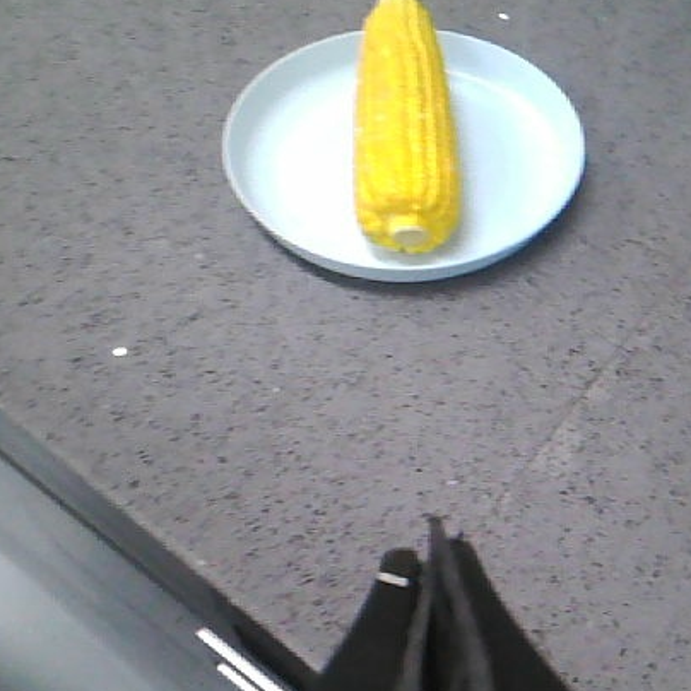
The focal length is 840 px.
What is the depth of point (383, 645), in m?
0.09
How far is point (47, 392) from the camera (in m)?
0.36
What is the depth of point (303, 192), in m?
0.43
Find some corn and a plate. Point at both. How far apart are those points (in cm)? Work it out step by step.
Corn: pixel (406, 134), depth ≈ 39.3 cm
Plate: pixel (288, 151), depth ≈ 44.9 cm
Difference across the image ≈ 6.4 cm
Depth difference = 44.9 - 39.3 = 5.6 cm
Total distance = √(difference across the image² + depth difference²) = √(6.4² + 5.6²) = 8.5 cm
